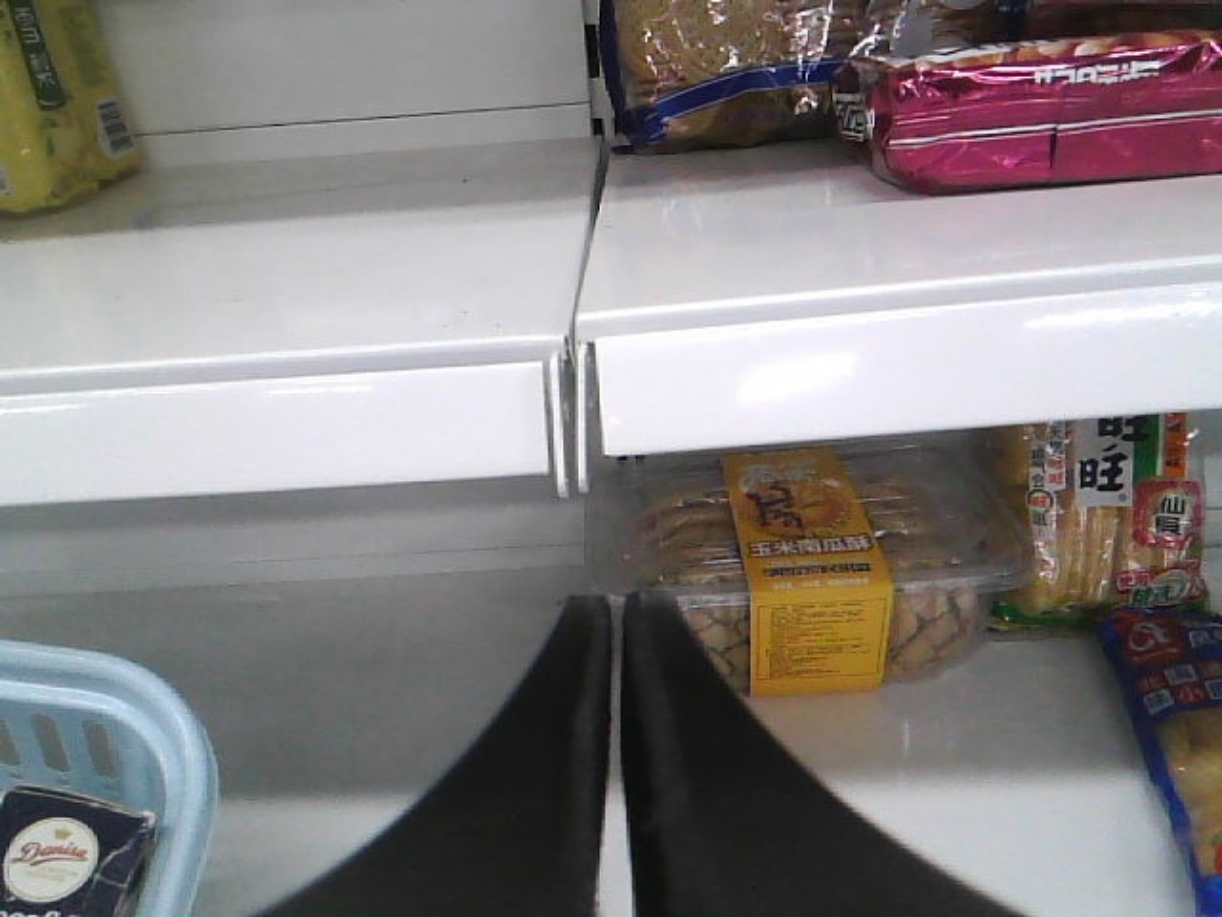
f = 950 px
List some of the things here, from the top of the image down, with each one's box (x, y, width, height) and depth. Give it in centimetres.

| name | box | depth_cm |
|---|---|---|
| yellow snack bag | [0, 0, 139, 214] | 46.3 |
| dark blue snack bag | [600, 0, 261, 153] | 43.5 |
| red snack package | [836, 31, 386, 162] | 28.7 |
| yellow snack bag | [989, 413, 216, 217] | 55.3 |
| clear plastic cookie container | [615, 443, 412, 247] | 51.1 |
| dark blue snack bag | [1098, 608, 124, 309] | 49.6 |
| light blue plastic basket | [0, 640, 218, 277] | 31.6 |
| black snack packet | [0, 787, 155, 130] | 27.0 |

